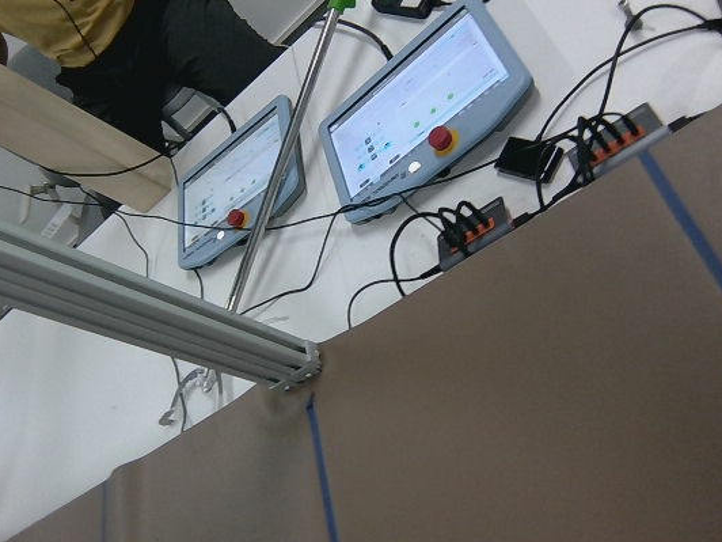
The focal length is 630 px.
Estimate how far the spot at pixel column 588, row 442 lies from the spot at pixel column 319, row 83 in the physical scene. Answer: 77.1 centimeters
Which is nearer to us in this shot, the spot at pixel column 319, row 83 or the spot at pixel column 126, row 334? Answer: the spot at pixel column 126, row 334
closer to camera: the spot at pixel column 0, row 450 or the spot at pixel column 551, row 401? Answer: the spot at pixel column 551, row 401
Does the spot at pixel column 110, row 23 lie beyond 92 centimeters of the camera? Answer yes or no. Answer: yes
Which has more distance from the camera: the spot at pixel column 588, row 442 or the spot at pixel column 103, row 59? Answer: the spot at pixel column 103, row 59
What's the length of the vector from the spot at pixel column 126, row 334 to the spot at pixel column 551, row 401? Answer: 36.2 centimeters
